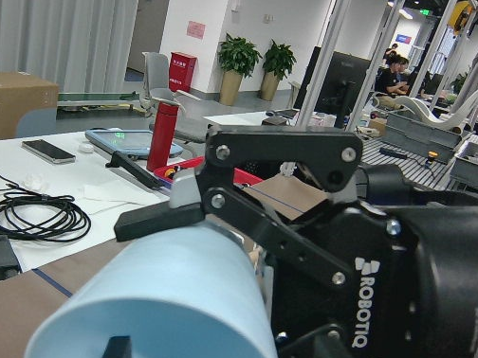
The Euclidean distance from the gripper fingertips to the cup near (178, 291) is 5.1 cm.
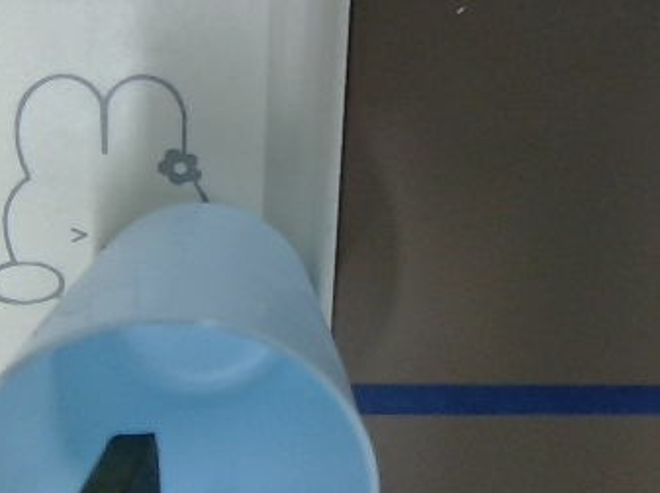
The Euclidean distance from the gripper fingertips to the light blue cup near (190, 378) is 9.4 cm.
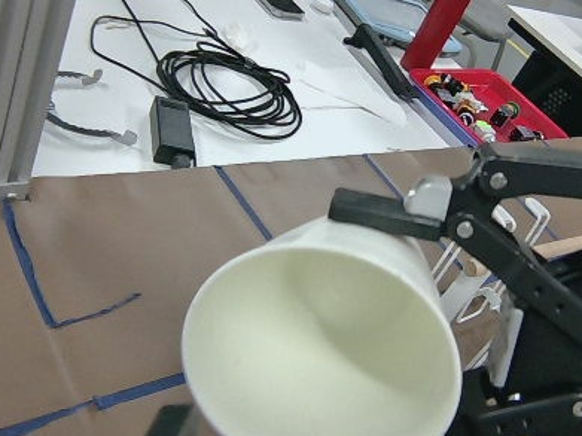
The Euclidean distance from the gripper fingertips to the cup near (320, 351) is 11.4 cm.
